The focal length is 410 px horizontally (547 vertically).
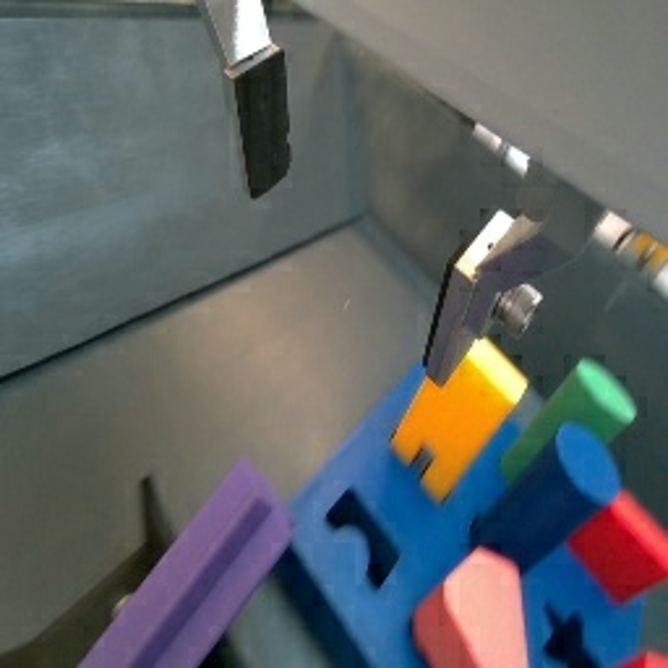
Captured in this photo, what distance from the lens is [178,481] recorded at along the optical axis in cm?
31.9

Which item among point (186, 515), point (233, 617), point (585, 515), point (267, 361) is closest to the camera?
point (233, 617)

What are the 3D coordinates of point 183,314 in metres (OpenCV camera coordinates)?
(-0.142, -0.015, 0.406)

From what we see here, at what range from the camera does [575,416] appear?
289 mm

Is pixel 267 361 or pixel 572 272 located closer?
pixel 267 361

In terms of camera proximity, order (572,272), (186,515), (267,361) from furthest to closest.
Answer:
(572,272) > (267,361) > (186,515)

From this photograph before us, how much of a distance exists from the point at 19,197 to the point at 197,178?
15.5 centimetres

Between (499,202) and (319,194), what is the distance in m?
0.224

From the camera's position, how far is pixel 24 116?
0.326 m

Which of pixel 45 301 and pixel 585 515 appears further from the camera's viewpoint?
pixel 45 301

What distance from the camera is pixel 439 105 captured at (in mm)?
512

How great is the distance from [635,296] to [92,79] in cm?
55.3

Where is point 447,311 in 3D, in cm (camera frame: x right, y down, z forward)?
(3.5, -0.5, 11.9)

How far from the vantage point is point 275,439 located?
14.32 inches

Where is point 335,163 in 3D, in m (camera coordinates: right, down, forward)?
(0.012, -0.176, 0.558)

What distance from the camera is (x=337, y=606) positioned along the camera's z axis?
0.255 meters

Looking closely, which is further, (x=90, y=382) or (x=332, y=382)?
(x=332, y=382)

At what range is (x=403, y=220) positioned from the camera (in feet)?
1.850

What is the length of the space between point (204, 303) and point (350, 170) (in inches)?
10.60

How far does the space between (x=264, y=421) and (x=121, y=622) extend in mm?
180

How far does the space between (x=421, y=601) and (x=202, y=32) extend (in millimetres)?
452

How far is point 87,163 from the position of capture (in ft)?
1.164

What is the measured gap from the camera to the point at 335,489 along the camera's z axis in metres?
0.298
